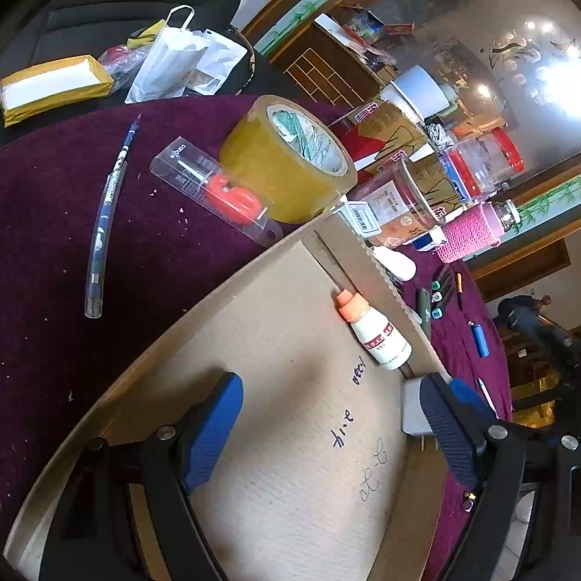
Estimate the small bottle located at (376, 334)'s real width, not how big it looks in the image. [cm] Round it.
Something like 3 centimeters.
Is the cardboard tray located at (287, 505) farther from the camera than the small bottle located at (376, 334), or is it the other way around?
It's the small bottle.
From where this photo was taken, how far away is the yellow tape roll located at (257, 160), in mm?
That's 164 millimeters.
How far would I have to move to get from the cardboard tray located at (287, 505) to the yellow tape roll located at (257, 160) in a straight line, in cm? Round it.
Estimated: 21 centimeters.
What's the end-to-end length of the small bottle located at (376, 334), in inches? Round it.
Somewhere around 3 inches.
